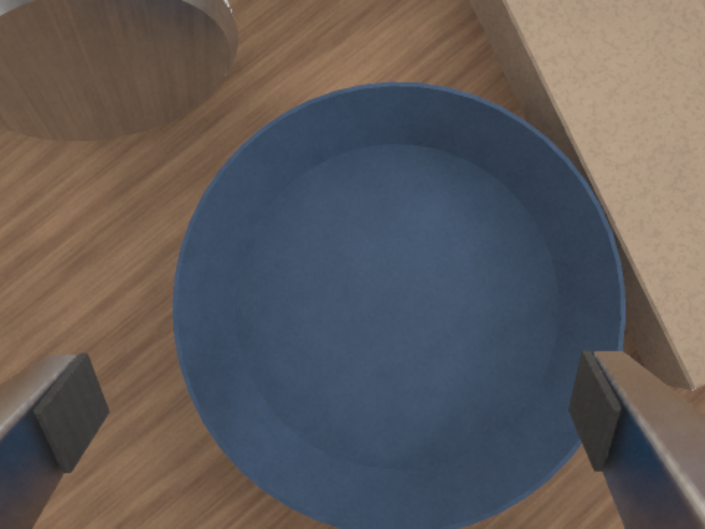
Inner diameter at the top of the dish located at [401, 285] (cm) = 12.5
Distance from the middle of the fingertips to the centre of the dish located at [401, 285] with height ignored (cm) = 2.3
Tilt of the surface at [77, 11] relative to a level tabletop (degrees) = 90
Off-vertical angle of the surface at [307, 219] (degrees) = 90
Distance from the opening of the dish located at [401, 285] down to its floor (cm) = 2.2
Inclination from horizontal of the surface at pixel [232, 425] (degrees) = 67
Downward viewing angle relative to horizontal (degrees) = 83
